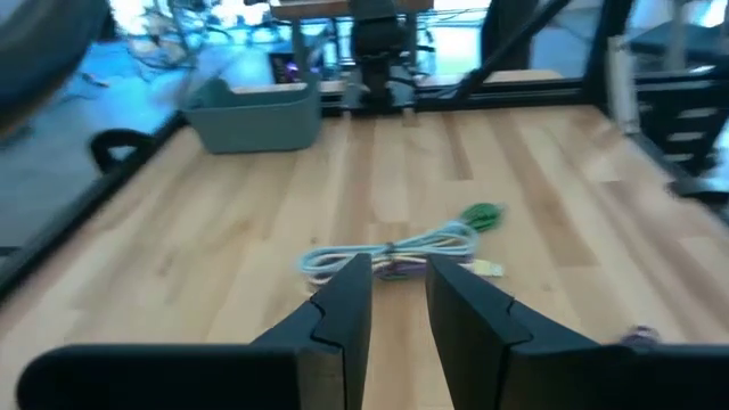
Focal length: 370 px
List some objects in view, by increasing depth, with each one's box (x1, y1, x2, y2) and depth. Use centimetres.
small dark purple object: [620, 326, 661, 347]; 28.2 cm
coiled light blue cable: [298, 221, 478, 286]; 36.3 cm
green object: [460, 203, 505, 232]; 40.6 cm
gray plastic bin: [181, 73, 321, 154]; 55.4 cm

